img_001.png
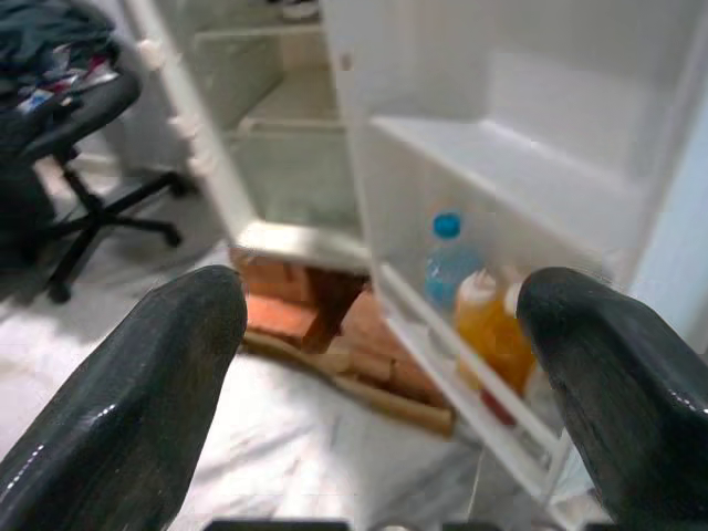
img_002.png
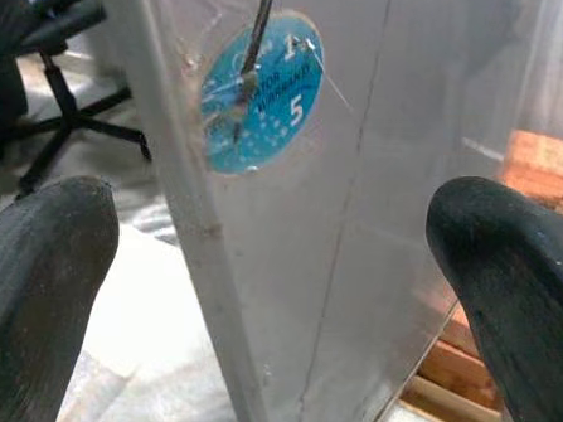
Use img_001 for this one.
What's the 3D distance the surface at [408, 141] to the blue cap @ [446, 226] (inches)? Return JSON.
{"answer_in": 4.3}
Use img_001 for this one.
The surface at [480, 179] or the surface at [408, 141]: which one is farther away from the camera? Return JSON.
{"answer": "surface at [408, 141]"}
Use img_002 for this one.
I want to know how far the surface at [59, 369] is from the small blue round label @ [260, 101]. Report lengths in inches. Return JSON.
{"answer_in": 6.0}
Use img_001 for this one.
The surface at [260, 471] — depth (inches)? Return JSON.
{"answer_in": 33.0}
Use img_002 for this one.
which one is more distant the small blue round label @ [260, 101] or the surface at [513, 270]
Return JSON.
{"answer": "small blue round label @ [260, 101]"}
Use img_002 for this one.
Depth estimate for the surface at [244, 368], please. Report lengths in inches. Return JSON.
{"answer_in": 12.5}
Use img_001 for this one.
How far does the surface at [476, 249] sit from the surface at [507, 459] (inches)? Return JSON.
{"answer_in": 9.2}
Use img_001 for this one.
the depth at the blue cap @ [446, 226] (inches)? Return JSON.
{"answer_in": 19.2}
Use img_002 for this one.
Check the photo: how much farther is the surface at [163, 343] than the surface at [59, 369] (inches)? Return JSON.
{"answer_in": 34.3}
